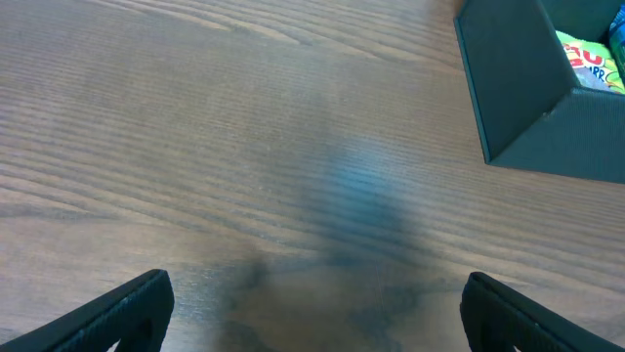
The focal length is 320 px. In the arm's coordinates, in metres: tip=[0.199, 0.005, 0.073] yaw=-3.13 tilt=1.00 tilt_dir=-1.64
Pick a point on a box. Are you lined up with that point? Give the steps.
Box: pixel (550, 121)
Spot straight below the gripper: (291, 321)
Offset right in the picture ~ 0.152 m
Offset up in the picture ~ 0.110 m
Picture right, in the arm's axes = (cos(yaw), sin(yaw)) = (cos(-3.13), sin(-3.13)) = (-1.000, -0.012)
Picture up, in the arm's axes = (-sin(yaw), cos(yaw)) = (0.012, -1.000)
Move = offset right * picture right + offset up * picture up = 0.152 * (-1.000, -0.012) + 0.110 * (0.012, -1.000) = (-0.151, -0.112) m
Goal = tip + move = (0.199, 0.005) + (-0.151, -0.112) = (0.048, -0.107) m
Distance to move = sqrt((-0.151)**2 + (-0.112)**2) = 0.188 m
Lined up (within 0.02 m)? 0.188 >= 0.02, so no
